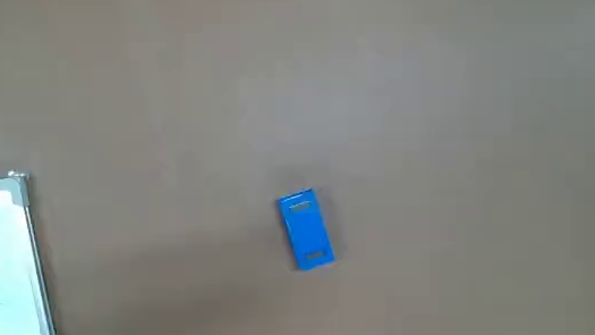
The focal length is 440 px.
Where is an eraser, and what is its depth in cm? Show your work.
Position in the image: (305, 229)
Endpoints: (294, 193), (317, 267)
Span in pixels = √((317 − 294)² + (267 − 193)²) = 77 px
Physical span ≈ 11.0 cm
Depth = focal length × physical span ÷ span in pixels = 440 × 11.0 ÷ 77 = 62.9 cm
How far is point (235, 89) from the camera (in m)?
0.643
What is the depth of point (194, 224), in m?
0.656
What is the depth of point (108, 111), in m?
0.648
